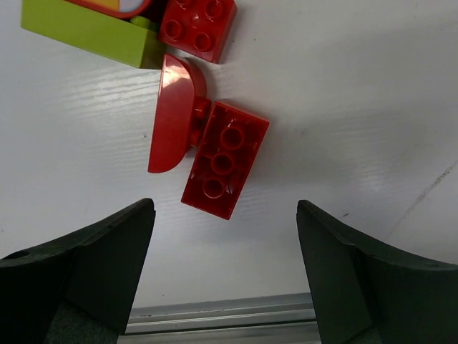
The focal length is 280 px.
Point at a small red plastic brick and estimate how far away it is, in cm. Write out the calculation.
Position in the image: (234, 132)
Edges: (204, 210), (243, 110)
Apparent size = sqrt((243 - 204)^2 + (210 - 110)^2) = 107 px
True size ≈ 6.5 cm
Depth = focal length * true size / apparent size = 280 * 6.5 / 107 = 17.0 cm
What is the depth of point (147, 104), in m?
0.176
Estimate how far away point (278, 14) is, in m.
0.153
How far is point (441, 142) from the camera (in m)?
0.165
